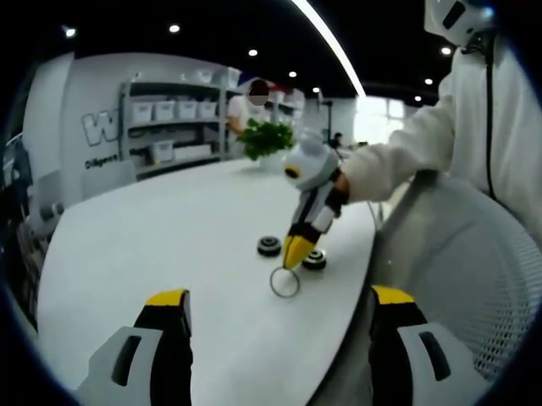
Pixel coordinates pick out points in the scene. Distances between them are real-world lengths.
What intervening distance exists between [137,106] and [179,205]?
1872mm

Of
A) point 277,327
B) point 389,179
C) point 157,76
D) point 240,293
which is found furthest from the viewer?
point 157,76

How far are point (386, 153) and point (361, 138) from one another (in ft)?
16.729

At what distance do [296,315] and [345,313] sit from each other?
0.065 meters

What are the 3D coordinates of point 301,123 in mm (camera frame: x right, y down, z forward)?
(674, -2304, 4491)

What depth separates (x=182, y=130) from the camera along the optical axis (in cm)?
242.8

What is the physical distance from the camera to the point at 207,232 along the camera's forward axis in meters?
0.380

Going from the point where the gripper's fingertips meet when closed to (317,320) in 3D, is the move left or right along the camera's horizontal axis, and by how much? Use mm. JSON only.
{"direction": "right", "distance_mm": 47}

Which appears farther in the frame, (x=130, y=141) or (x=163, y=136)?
(x=163, y=136)

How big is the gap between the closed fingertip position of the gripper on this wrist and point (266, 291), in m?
0.133

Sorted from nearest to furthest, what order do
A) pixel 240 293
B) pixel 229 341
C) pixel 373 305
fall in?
pixel 373 305
pixel 229 341
pixel 240 293

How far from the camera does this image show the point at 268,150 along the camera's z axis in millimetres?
924

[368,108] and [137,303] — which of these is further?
[368,108]

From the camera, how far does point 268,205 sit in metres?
0.531

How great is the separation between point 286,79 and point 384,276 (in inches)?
197.80

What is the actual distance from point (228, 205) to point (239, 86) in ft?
11.537

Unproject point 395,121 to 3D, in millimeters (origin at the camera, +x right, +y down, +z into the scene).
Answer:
(3307, -2390, 3754)

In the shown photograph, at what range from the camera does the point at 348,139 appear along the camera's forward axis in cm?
465.6

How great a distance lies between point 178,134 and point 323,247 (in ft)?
9.553

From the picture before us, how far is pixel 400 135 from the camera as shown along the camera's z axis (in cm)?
24.6

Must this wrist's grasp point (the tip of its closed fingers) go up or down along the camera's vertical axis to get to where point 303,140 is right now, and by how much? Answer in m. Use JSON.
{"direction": "up", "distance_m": 0.151}

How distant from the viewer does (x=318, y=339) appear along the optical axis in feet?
0.525

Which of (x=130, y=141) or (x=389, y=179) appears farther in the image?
(x=130, y=141)

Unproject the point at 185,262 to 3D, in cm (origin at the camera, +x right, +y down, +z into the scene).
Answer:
(-16.0, 9.6, 27.7)

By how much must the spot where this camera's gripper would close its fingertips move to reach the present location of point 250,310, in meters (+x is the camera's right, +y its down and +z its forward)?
(-0.036, 0.072, 0.085)

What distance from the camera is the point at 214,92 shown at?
7.494 ft

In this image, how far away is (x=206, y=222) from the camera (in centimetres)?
42.1
